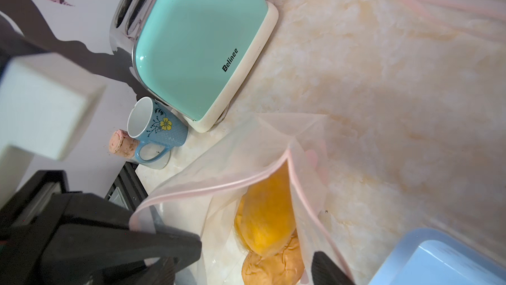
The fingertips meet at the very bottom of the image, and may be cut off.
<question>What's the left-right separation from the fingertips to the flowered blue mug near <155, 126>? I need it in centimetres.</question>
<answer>17.0 centimetres left</answer>
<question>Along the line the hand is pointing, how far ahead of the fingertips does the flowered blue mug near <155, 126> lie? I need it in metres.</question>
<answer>0.283 metres</answer>
